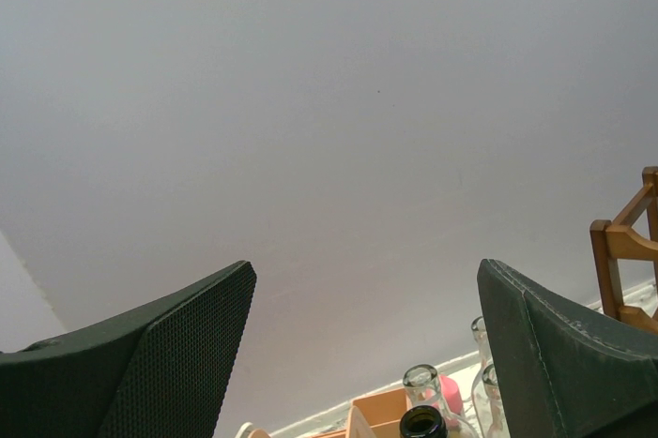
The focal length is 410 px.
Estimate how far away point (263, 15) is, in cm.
56.0
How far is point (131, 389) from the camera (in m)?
0.076
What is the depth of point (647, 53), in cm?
68.8
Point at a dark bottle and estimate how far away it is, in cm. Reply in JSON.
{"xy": [426, 419], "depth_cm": 24.8}
